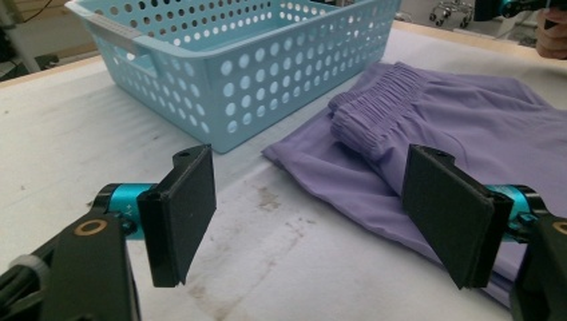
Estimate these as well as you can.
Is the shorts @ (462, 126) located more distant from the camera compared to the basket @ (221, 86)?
Yes

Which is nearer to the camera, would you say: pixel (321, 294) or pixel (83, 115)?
pixel (321, 294)

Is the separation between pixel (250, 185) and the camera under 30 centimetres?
Yes

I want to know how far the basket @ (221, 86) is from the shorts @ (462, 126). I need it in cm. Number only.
19.3

